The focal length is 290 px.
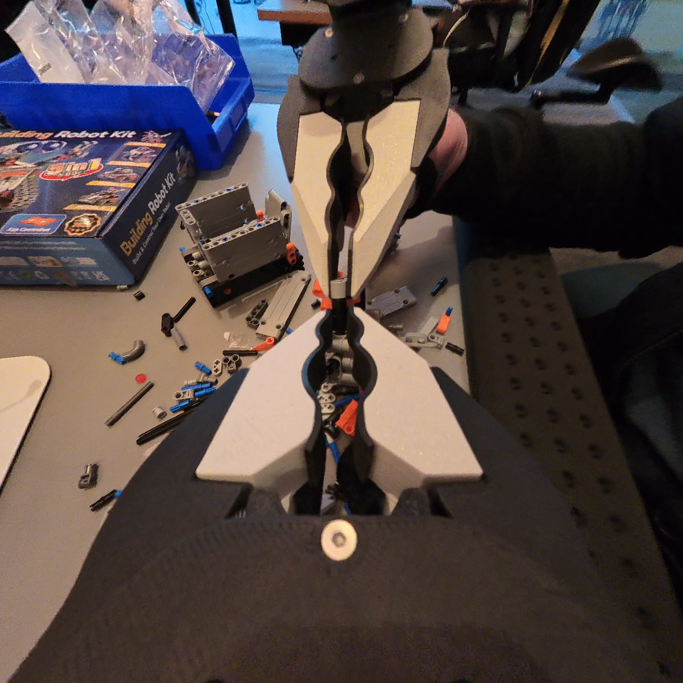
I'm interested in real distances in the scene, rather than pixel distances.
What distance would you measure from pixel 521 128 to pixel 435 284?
14.7 cm

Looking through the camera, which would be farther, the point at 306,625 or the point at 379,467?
the point at 379,467

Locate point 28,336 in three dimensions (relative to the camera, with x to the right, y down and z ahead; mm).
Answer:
(-301, -5, 276)

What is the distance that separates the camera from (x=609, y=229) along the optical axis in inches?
11.33

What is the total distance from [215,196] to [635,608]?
41.5 cm

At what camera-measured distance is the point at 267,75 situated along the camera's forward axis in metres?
2.602

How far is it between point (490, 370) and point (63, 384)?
0.364 meters

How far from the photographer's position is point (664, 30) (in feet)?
8.500

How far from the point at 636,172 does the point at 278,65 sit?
3590mm

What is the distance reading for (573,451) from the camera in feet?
0.652

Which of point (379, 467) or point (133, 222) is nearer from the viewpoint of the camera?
point (379, 467)

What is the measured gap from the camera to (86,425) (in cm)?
23.0

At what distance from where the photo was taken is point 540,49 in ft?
4.546

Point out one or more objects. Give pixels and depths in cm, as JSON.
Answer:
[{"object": "blue bin", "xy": [111, 107], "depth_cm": 36.2}, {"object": "printed blue box", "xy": [74, 207], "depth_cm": 28.2}, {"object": "black perforated mat", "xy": [517, 369], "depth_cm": 23.2}, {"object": "half-built grey model", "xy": [236, 236], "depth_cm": 24.2}, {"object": "grey bench", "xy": [55, 325], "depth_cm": 28.2}]

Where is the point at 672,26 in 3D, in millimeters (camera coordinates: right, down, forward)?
(2972, -2825, 2573)

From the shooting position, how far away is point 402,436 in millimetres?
72

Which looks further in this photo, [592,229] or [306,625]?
[592,229]

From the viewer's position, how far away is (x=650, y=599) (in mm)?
157
